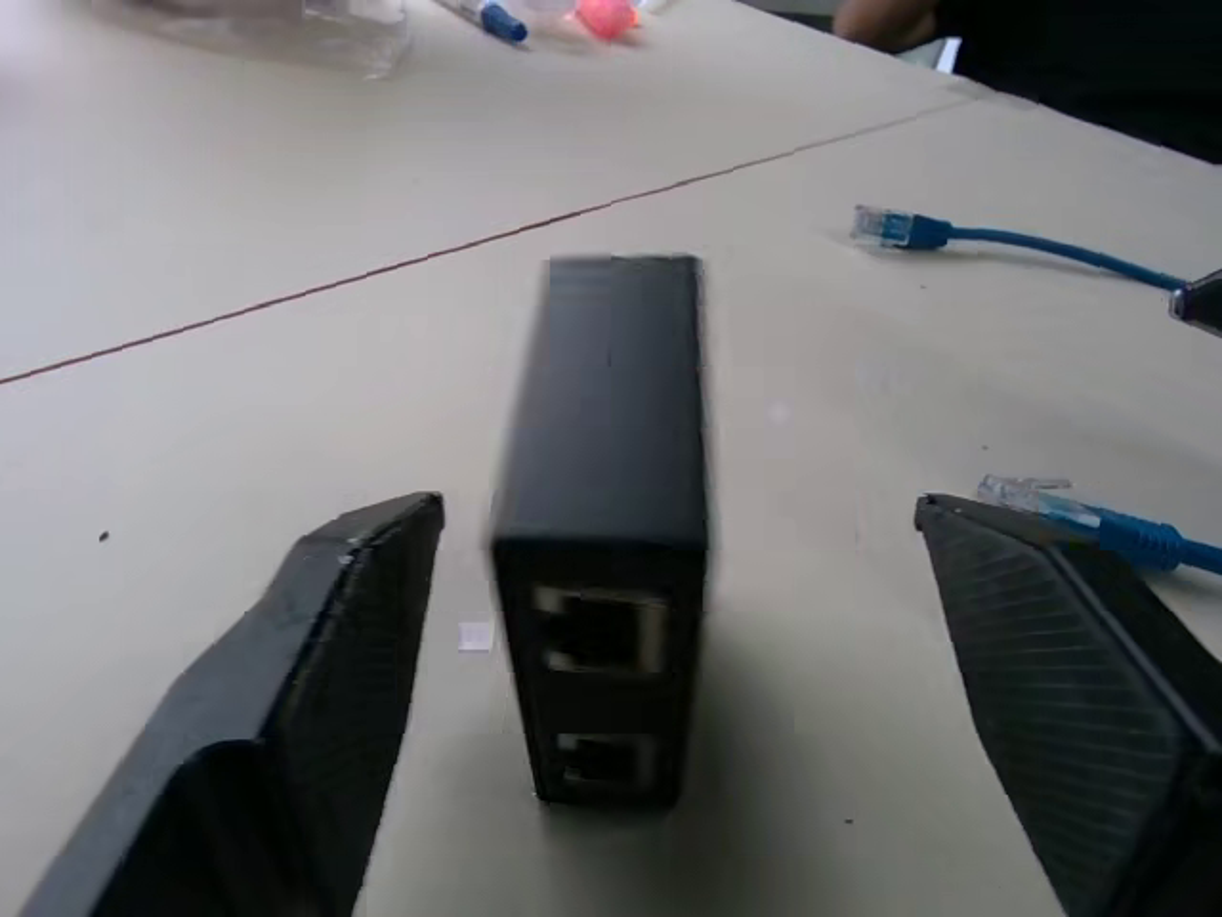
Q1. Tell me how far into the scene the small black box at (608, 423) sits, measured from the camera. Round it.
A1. It's about 3 inches away.

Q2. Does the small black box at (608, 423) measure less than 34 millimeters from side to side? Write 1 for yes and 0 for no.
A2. 1

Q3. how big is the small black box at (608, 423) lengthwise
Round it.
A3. Maybe 3 inches.

